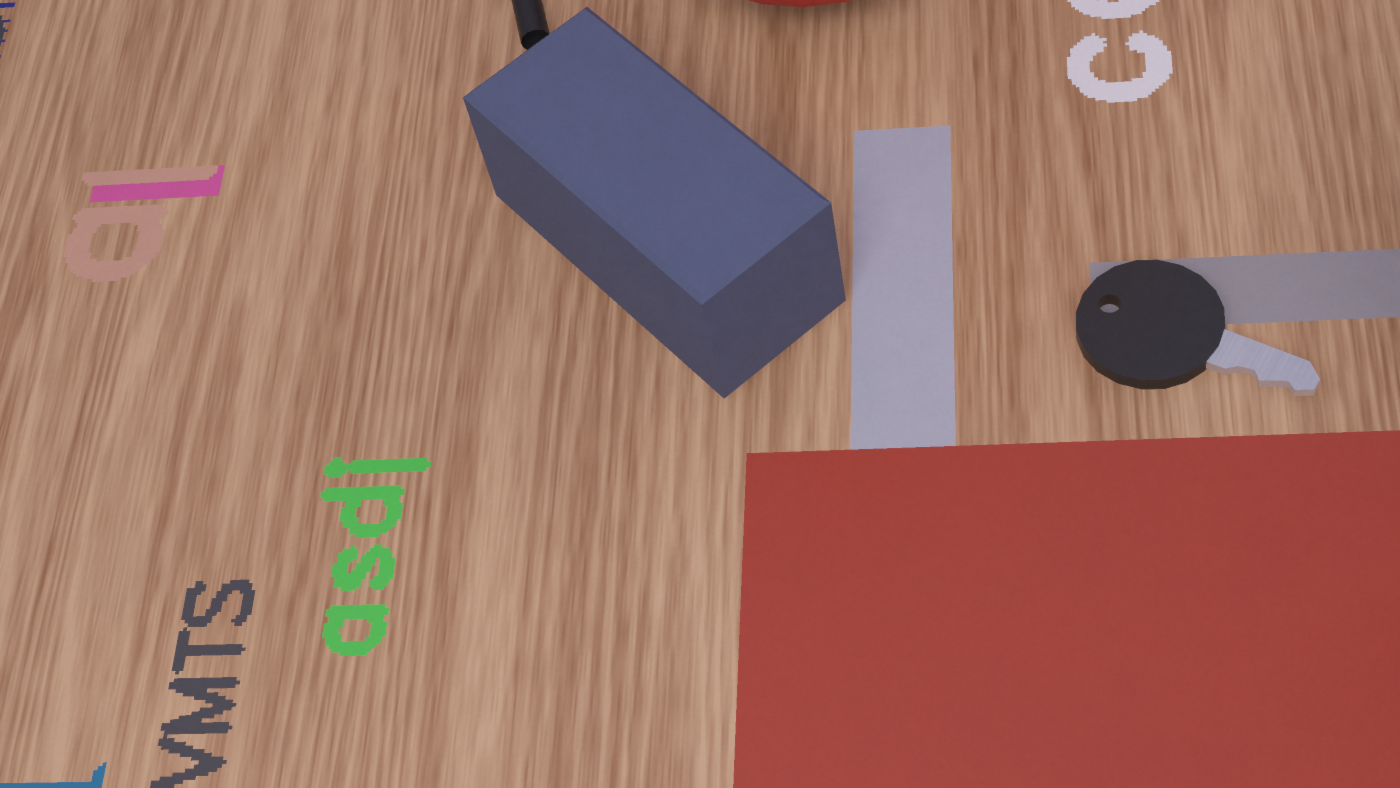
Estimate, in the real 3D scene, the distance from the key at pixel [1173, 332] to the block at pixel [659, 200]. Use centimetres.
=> around 9.4 centimeters
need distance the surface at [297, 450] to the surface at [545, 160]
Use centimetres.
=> around 7.1 centimeters
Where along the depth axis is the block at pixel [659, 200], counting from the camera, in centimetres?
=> around 41.4 centimeters
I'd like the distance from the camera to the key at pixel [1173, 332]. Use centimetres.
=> around 41.8 centimeters
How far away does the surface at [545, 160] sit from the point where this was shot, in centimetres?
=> around 42.3 centimeters
